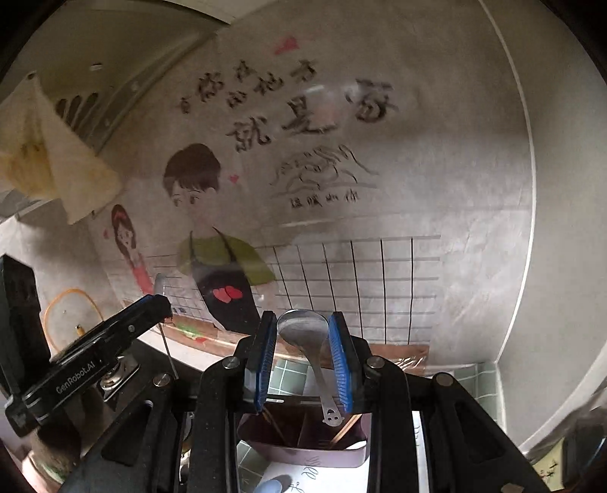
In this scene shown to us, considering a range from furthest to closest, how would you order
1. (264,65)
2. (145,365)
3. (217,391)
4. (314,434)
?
(145,365), (314,434), (264,65), (217,391)

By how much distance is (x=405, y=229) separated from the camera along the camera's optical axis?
10.70 inches

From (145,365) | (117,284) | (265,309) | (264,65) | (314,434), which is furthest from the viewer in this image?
(117,284)

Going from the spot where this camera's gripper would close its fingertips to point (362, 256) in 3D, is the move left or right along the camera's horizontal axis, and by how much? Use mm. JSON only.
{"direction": "right", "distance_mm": 81}

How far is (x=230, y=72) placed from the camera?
0.250 m

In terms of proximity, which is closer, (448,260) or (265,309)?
(448,260)

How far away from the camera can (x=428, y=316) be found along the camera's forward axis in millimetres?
310

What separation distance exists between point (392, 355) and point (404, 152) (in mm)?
327

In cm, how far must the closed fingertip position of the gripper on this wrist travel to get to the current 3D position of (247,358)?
5.2

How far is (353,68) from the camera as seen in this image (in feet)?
0.663

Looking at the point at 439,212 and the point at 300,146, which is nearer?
the point at 439,212

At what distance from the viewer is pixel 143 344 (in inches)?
27.03

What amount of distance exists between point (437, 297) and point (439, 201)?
0.137 metres

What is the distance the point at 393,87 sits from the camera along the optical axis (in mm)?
197

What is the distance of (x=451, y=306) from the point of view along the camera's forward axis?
28.8 cm

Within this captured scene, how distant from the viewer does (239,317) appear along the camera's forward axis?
0.479 meters

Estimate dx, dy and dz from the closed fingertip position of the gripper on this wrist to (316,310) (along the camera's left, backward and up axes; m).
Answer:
(-0.022, -0.257, -0.051)

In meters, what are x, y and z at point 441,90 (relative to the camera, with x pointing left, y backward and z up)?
(-0.157, -0.176, 0.188)

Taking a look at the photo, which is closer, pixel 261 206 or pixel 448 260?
pixel 448 260

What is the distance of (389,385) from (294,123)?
11.51 inches

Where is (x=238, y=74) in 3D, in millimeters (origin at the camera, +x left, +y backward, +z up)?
(92, -249, 264)

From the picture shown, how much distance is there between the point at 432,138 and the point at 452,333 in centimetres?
29.0

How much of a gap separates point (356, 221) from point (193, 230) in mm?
308

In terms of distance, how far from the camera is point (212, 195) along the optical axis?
0.363 meters

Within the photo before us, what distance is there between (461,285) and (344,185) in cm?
21.3

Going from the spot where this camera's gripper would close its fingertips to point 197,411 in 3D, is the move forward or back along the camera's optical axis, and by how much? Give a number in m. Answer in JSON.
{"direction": "back", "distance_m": 0.076}

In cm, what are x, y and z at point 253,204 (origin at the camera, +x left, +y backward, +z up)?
(7.3, -34.0, 8.1)
